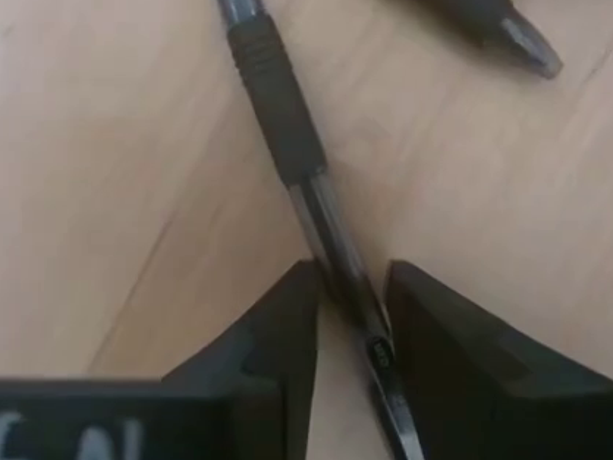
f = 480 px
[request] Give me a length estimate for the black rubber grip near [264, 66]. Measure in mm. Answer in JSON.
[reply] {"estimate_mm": 32}
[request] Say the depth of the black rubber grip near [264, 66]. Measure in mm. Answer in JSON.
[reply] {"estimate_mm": 91}
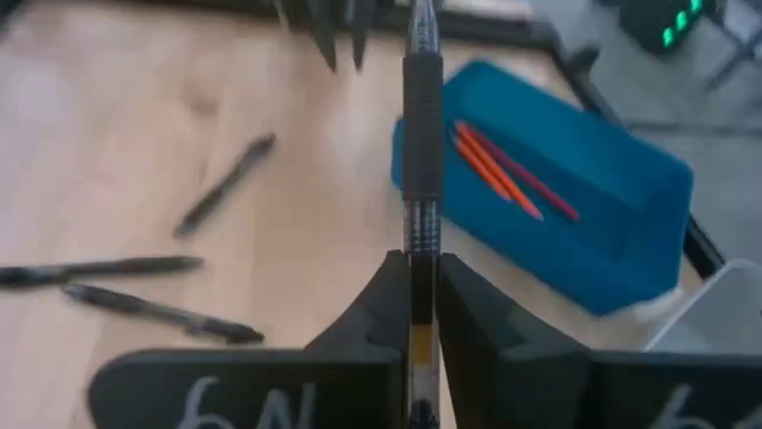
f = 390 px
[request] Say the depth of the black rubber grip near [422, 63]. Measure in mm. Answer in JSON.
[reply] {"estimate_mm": 91}
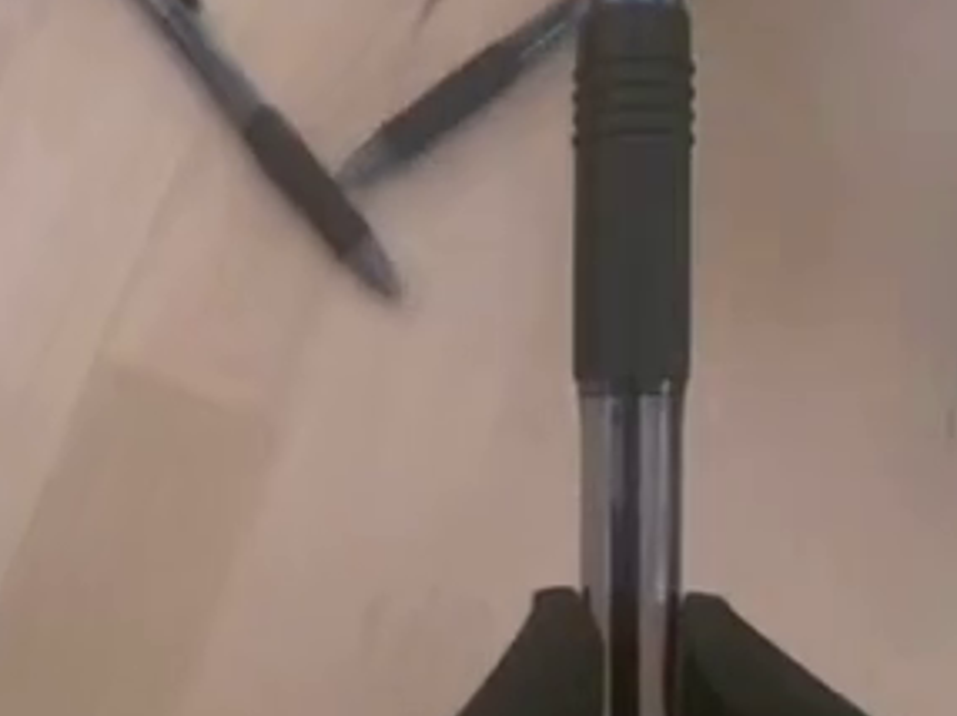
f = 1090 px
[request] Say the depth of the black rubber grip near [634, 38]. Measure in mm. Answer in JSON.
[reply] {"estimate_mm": 93}
